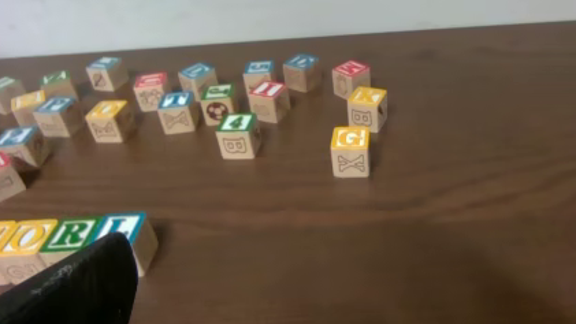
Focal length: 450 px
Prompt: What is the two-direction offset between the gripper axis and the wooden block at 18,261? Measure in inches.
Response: To center the wooden block at 18,261 on the tool axis, the gripper moves 8.4in left and 5.4in down.

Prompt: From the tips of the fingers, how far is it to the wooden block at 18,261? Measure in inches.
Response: The gap from the gripper tips to the wooden block at 18,261 is around 11.4in.

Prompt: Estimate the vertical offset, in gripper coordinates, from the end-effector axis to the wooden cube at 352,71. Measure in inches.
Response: The up/down move of the end effector in its own frame that lines it up with the wooden cube at 352,71 is 3.5in down.

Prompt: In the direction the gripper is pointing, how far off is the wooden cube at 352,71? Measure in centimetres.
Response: Measured along the approach axis, the fingertips are short of the wooden cube at 352,71 by 35.9cm.

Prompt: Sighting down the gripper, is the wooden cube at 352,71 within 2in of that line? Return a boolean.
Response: False

